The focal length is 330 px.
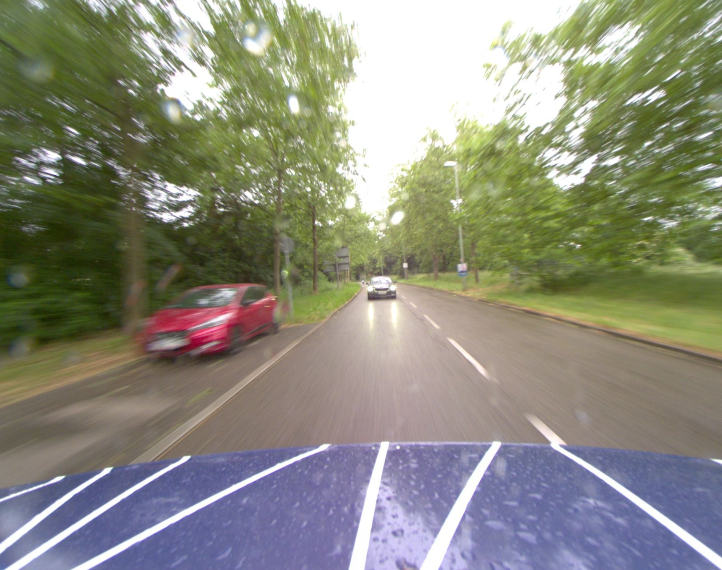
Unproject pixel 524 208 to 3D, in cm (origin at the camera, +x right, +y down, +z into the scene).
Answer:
(767, -353, 1473)

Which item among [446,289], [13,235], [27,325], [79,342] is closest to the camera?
[27,325]

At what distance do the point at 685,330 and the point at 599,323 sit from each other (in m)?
1.57

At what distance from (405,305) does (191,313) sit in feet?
35.1

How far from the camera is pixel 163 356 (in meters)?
6.11

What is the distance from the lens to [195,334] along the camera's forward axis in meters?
6.32

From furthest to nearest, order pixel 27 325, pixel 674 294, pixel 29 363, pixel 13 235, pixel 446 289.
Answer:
pixel 446 289
pixel 13 235
pixel 27 325
pixel 674 294
pixel 29 363

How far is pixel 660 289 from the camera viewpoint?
952cm

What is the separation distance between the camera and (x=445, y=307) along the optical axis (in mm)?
14358

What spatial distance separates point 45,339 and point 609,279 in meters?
18.3

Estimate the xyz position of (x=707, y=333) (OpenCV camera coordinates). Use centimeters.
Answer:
(679, 95, 596)

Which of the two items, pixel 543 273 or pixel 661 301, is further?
pixel 543 273

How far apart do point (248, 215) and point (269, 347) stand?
1897 cm

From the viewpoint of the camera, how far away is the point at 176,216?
2256 cm

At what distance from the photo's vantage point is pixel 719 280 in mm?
8802

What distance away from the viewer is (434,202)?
28205mm

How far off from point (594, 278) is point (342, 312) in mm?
10772

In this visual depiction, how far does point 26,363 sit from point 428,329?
9654 millimetres

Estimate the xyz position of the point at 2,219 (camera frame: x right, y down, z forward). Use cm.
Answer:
(-1184, -221, 1196)

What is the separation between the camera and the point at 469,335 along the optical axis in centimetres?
815

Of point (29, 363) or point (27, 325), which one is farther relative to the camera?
point (27, 325)

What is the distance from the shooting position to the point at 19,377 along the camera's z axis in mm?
6813

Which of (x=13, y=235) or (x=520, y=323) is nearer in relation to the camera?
(x=520, y=323)
